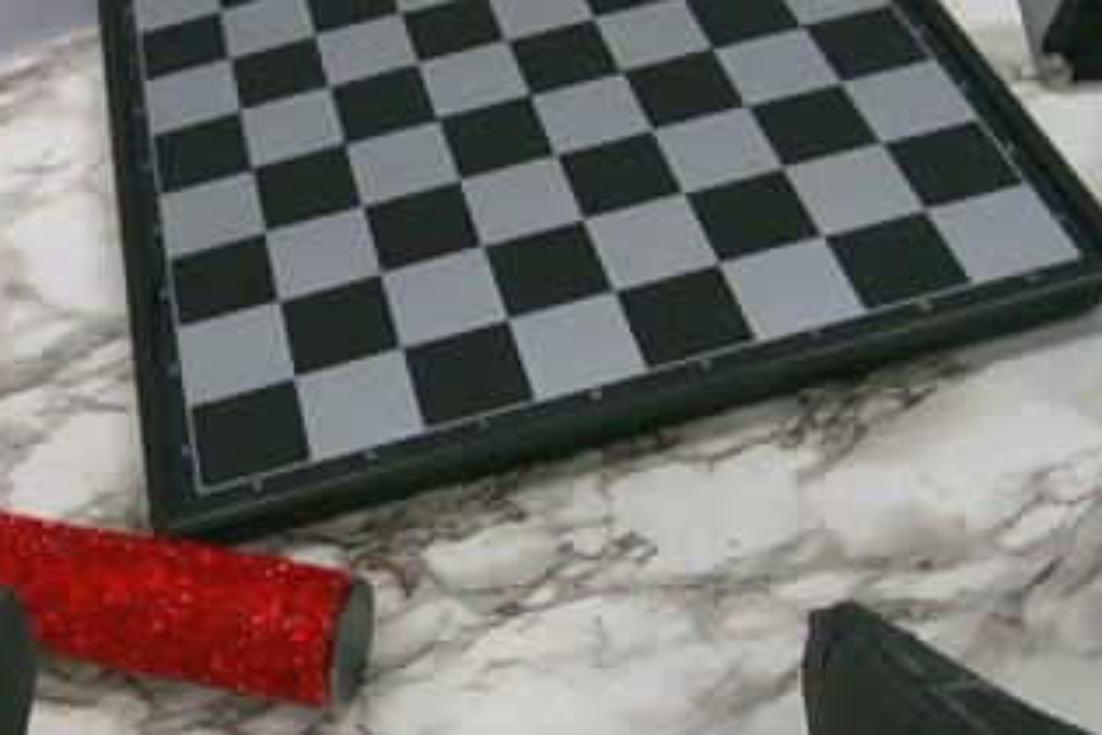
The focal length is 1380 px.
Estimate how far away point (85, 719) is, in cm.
40.0
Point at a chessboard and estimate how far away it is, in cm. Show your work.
Position in the image: (526, 166)
Edges: (127, 269), (978, 53)
Size in the image = sqrt((978 - 127)^2 + (269 - 53)^2) = 878 px
True size ≈ 31.5 cm
Distance from the camera = focal length * true size / size in the image = 1380 * 31.5 / 878 = 49.5 cm
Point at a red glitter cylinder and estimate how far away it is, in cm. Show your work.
Position in the image: (271, 628)
Edges: (48, 653), (73, 526)
Size in the image = sqrt((73 - 48)^2 + (653 - 526)^2) = 129 px
True size ≈ 3.7 cm
Distance from the camera = focal length * true size / size in the image = 1380 * 3.7 / 129 = 39.6 cm
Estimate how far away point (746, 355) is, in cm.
42.3
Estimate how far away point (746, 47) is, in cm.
51.3
